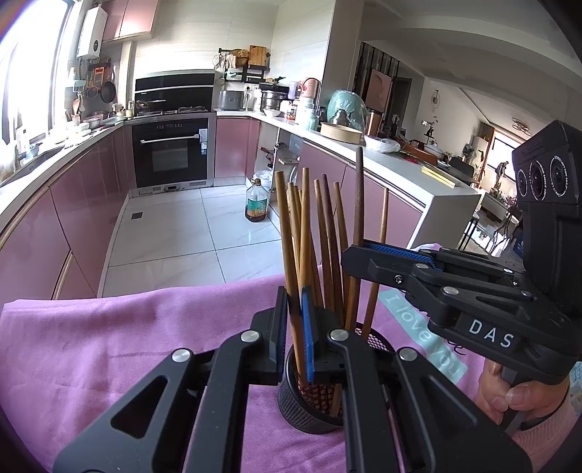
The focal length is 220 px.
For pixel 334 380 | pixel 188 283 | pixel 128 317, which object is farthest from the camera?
pixel 188 283

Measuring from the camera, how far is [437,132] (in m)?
3.589

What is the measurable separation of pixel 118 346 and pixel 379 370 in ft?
0.900

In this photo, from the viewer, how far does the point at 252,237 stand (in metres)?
1.595

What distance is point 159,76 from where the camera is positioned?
153.4 cm

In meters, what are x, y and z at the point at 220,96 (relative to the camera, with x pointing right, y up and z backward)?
(-0.699, 1.347, -1.804)

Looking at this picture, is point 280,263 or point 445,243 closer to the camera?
point 445,243

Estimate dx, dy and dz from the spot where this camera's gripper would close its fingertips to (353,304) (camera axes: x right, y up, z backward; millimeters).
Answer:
(41, -12, -11)

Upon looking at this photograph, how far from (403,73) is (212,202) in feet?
12.577

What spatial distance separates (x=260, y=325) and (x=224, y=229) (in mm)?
1611

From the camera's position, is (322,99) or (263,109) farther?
(263,109)

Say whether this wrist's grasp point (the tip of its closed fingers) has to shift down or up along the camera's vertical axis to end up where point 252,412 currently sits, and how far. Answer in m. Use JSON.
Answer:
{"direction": "down", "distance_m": 0.139}

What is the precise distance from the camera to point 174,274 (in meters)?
1.187

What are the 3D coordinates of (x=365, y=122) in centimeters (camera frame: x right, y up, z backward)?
(50.3, 77.4, -134.9)

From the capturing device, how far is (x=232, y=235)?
1.584m

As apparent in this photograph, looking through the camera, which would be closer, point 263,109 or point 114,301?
point 114,301

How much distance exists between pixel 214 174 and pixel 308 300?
7.336 feet

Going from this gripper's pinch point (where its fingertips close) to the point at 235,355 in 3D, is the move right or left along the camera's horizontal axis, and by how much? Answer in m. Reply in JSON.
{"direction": "left", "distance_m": 0.019}

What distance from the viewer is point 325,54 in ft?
4.061

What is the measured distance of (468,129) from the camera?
12.703 feet

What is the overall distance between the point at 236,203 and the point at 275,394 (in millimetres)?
1904

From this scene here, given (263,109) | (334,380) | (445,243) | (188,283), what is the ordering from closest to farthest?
(334,380)
(445,243)
(188,283)
(263,109)

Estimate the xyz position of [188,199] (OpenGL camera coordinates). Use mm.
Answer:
(-948, 321, -1895)

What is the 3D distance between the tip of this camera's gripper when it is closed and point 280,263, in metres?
1.308

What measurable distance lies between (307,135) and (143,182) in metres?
1.645

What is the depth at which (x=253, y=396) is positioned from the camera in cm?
18.2

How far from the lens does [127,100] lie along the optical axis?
60.24 inches
